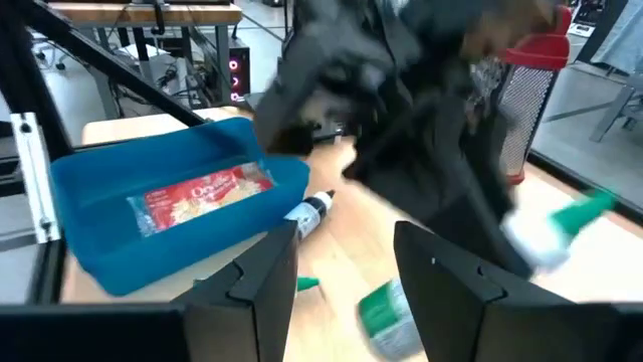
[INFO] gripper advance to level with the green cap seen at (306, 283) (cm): 18.6
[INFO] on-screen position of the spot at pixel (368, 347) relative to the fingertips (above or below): below
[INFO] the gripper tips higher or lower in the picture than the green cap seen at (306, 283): higher
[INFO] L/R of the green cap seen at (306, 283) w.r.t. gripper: left
